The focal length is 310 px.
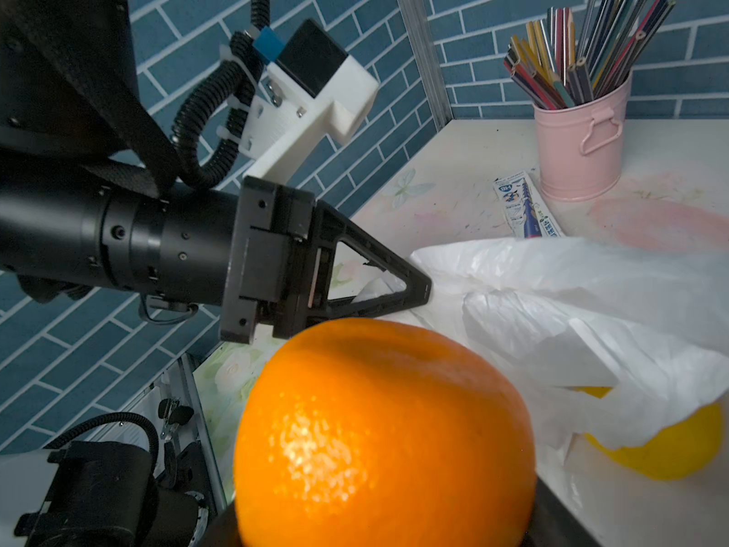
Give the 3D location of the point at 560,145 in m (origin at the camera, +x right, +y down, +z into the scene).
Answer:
(0.226, -0.137, 0.343)

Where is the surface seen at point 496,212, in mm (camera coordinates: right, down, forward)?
(192, -81, 434)

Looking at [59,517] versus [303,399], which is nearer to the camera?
[303,399]

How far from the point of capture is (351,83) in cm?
15.6

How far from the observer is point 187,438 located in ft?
1.398

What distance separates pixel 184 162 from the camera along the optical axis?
0.461ft

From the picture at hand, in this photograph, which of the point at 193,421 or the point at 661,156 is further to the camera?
the point at 193,421

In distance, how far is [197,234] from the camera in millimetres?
150

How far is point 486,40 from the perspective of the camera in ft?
1.820

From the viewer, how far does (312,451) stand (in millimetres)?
56

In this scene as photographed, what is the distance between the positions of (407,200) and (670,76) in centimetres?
39.3

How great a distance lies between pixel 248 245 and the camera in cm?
13.9

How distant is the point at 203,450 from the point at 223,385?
0.299 feet

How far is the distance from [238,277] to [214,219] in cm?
3.4

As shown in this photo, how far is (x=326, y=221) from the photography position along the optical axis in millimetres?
160

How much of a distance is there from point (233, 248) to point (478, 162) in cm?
50.9

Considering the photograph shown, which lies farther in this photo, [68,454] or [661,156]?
[661,156]

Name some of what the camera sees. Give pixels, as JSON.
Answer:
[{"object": "yellow fruit", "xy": [662, 454]}]
